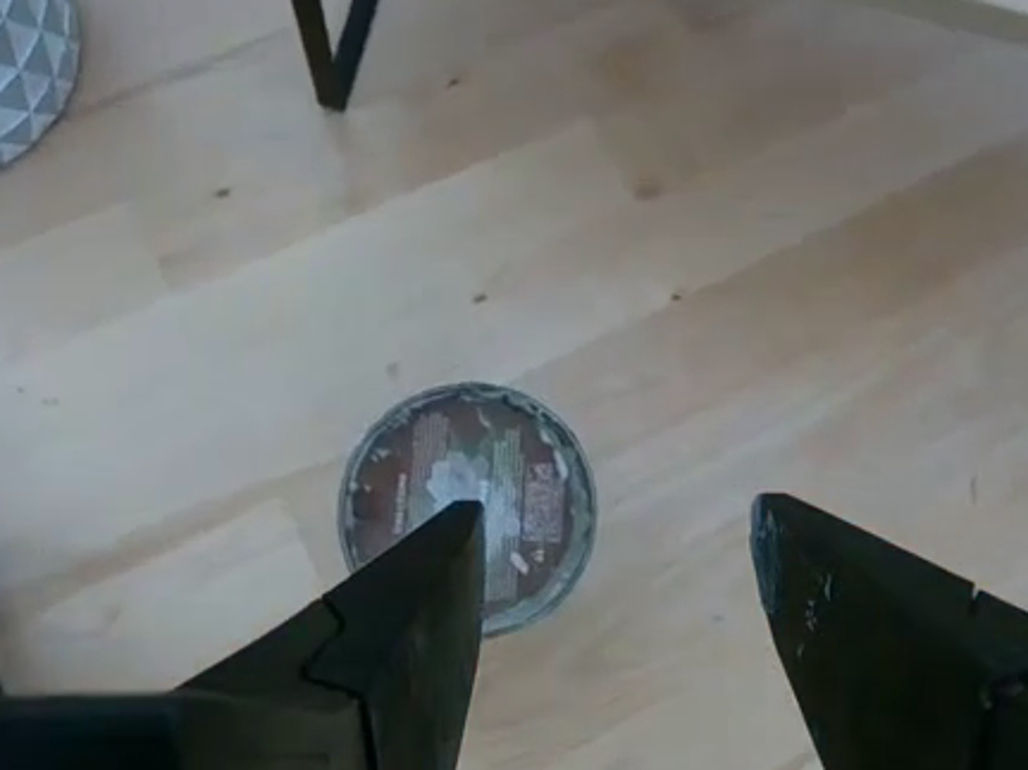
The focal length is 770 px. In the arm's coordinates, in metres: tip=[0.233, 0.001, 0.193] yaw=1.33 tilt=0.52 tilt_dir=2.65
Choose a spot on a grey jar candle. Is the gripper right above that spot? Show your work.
Grey jar candle: at (533, 497)
Spot straight below the gripper: (520, 516)
Error right in the picture ≈ 0.004 m
Error up in the picture ≈ 0.005 m
Picture right, in the arm's axes = (cos(yaw), sin(yaw)) = (cos(1.33), sin(1.33)) = (0.238, 0.971)
Picture up, in the arm's axes = (-sin(yaw), cos(yaw)) = (-0.971, 0.238)
Move = error right × picture right + error up × picture up = 0.004 × (0.238, 0.971) + 0.005 × (-0.971, 0.238) = (-0.004, 0.005) m
Target = tip + move = (0.233, 0.001) + (-0.004, 0.005) = (0.229, 0.006) m
Distance to move = √((-0.004)² + 0.005²) = 0.006 m
Lined up (within 0.02 m)? 0.006 < 0.02, so yes
